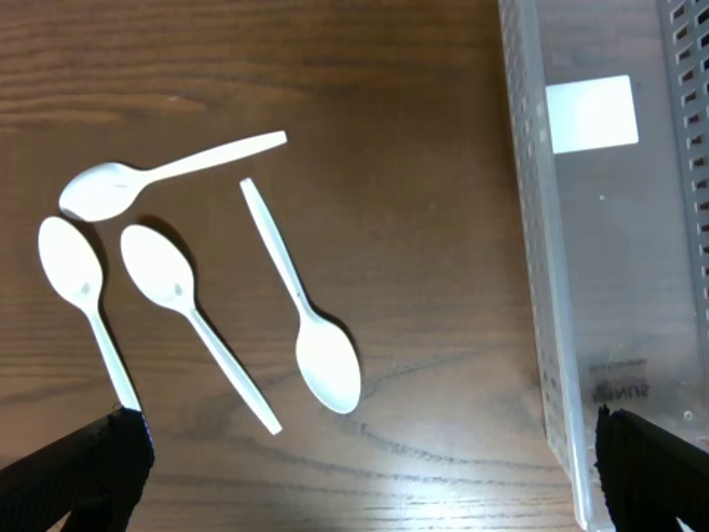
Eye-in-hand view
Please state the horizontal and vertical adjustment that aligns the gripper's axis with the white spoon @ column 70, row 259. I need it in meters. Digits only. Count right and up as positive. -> (-0.203, -0.067)
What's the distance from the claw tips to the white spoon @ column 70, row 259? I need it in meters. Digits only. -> 0.310
